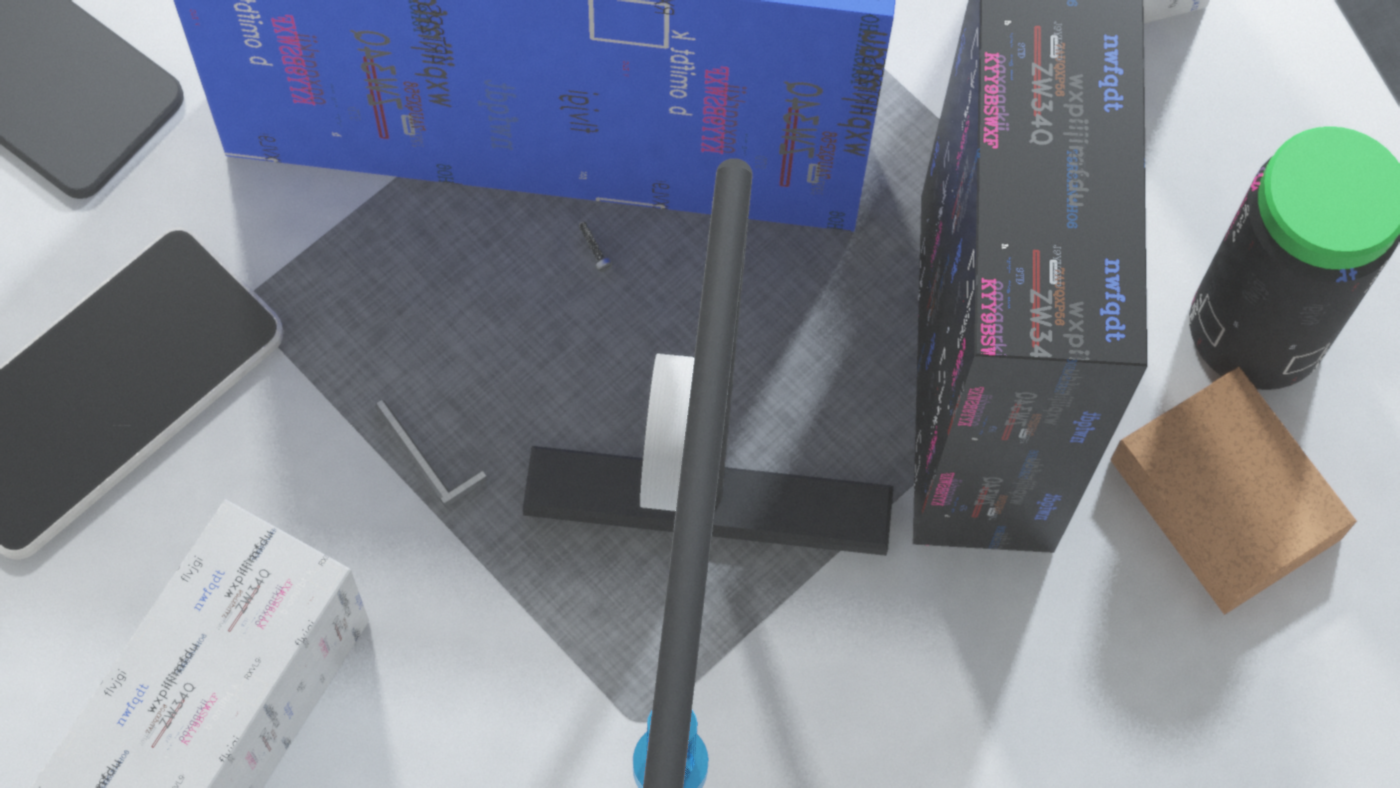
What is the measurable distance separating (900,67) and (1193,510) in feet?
0.85

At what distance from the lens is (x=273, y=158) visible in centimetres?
115.0

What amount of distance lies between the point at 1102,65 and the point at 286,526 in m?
0.41

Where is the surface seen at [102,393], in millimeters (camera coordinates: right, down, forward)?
(-264, 0, 1101)

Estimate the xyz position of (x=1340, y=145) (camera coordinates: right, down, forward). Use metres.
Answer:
(0.259, -0.101, 1.008)

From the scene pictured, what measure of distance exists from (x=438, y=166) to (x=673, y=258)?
115 mm

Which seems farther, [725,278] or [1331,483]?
[1331,483]

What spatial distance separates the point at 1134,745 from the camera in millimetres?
1062

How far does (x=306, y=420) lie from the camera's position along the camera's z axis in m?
1.11

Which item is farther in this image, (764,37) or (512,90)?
(512,90)

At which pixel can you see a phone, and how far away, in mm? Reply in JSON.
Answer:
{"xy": [120, 381], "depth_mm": 1103}

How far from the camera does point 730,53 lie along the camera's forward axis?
1008 millimetres

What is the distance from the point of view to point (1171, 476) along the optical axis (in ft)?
3.54

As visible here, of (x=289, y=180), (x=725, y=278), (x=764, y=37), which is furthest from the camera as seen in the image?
(x=289, y=180)

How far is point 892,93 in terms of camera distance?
117.5 centimetres

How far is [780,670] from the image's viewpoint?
1.07 metres

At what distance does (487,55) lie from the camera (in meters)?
1.03

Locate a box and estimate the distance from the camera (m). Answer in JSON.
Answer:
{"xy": [1232, 490], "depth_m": 1.078}

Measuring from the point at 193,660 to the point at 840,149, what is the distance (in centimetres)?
34.7
